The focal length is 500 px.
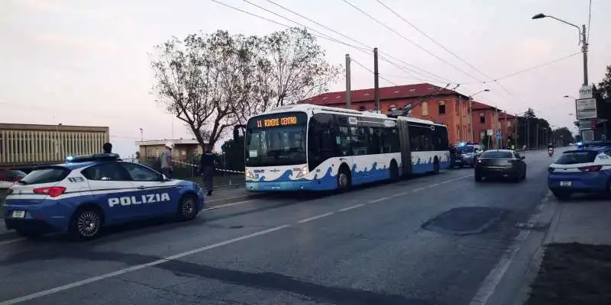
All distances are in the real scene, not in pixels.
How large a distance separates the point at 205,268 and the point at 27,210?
4.57 m

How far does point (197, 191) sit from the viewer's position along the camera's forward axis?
42.4 feet

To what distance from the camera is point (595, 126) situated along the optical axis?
3033 cm

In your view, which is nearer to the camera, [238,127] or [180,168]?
[238,127]

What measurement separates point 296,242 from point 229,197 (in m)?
9.54

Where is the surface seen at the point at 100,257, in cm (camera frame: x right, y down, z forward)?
(-342, 175, 837)

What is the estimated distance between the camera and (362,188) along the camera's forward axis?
70.0 ft

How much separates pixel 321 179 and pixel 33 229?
9.96 m

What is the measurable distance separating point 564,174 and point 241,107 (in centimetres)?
2190

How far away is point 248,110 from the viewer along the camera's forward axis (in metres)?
33.3

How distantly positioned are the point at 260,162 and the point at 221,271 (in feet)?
35.5

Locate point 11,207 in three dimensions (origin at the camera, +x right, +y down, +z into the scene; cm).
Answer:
(-583, 110, 996)

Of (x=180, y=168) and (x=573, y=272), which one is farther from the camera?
(x=180, y=168)

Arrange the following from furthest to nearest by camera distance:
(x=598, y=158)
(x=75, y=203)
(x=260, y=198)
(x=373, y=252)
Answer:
(x=260, y=198) → (x=598, y=158) → (x=75, y=203) → (x=373, y=252)

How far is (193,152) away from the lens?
193 ft

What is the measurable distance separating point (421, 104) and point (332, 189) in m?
63.2

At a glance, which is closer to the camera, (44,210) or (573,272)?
(573,272)

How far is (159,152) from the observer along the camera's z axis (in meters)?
65.9

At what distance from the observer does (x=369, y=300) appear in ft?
18.7

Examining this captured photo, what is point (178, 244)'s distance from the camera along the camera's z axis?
30.6 ft

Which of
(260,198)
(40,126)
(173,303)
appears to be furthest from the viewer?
(40,126)

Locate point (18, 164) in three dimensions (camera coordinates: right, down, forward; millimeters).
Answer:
(-19199, 793, 33594)

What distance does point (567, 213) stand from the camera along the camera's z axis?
12344mm
